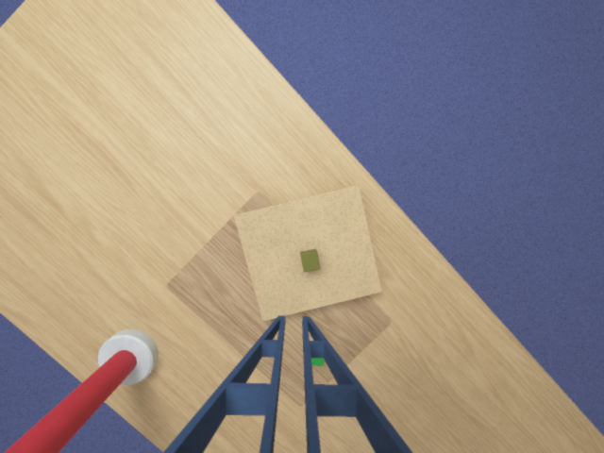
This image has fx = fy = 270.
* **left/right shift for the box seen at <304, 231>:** right 13 millimetres
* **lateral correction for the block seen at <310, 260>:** right
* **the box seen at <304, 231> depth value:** 432 millimetres
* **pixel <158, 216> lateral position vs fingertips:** left 227 millimetres
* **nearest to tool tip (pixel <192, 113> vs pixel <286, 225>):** pixel <286, 225>
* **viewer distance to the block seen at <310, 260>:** 418 millimetres
